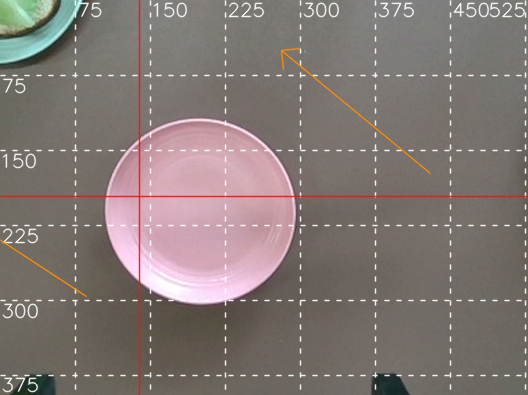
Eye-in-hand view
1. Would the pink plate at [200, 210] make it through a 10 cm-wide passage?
Nope
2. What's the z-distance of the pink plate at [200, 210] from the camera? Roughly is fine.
58 cm
